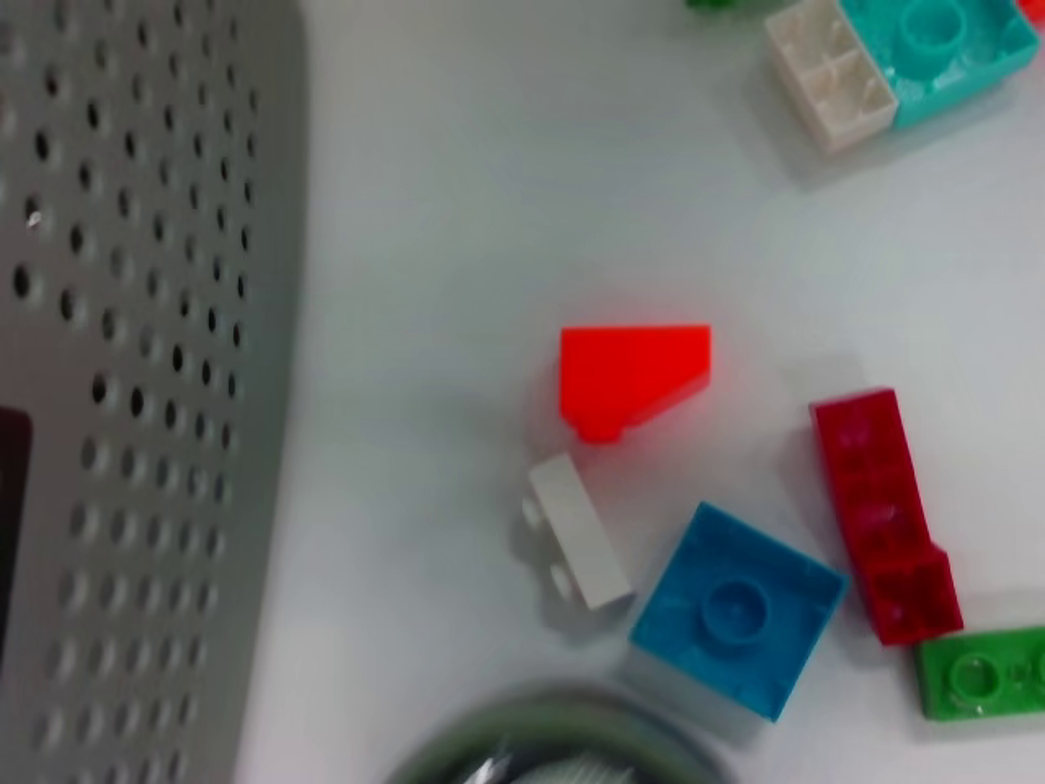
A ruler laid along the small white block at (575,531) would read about 1.2 inches.
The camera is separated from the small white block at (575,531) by 7.8 inches.
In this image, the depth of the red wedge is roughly 8.0 inches.
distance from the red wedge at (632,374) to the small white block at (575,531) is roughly 1.3 inches
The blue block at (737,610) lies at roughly 7.7 inches from the camera.
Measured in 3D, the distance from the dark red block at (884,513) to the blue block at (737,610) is 1.3 inches.
